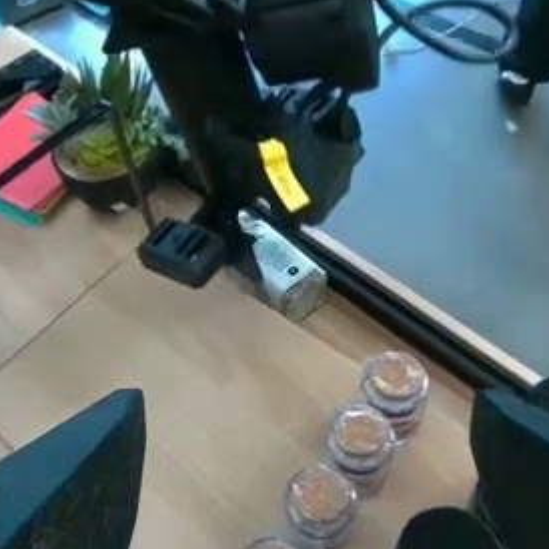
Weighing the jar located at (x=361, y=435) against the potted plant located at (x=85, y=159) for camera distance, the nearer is the jar.
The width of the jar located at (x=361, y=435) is 0.036 metres.
